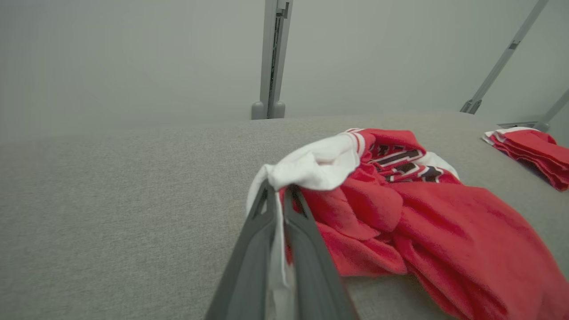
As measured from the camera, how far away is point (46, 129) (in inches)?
21.71

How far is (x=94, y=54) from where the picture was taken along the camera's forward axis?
47.9 centimetres

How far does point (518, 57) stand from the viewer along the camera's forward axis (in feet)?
2.98

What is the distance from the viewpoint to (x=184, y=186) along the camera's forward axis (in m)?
0.24

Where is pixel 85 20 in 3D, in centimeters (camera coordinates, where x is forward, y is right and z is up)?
(43.5, -42.5, 31.9)

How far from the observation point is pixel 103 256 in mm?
173

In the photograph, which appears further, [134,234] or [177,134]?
[177,134]

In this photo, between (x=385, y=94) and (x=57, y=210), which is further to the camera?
(x=385, y=94)

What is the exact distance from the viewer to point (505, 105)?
112.0 centimetres

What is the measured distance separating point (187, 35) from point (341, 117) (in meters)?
0.42

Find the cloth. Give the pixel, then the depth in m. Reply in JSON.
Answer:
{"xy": [399, 213], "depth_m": 0.143}

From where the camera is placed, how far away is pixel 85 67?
49.1 cm

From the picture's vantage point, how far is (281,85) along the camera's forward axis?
0.68m

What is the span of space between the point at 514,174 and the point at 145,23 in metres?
0.78

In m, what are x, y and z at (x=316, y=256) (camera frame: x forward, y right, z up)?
(0.063, 0.009, -0.025)

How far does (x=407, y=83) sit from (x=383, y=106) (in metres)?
0.12

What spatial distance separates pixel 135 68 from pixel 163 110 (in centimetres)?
12.4

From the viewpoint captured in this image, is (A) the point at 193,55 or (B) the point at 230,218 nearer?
(B) the point at 230,218
